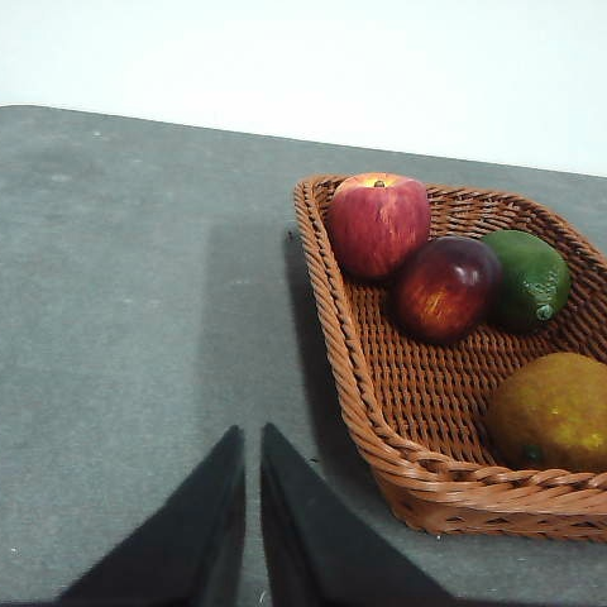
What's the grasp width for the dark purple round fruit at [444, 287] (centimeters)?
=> 6.9 cm
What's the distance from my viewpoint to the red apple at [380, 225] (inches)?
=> 14.6 in
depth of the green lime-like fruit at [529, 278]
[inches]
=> 13.8 in
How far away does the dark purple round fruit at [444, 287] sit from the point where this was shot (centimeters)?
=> 32.8 cm
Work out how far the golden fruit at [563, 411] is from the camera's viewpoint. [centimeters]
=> 25.1 cm
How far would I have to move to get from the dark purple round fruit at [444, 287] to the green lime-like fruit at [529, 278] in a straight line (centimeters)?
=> 6.2 cm
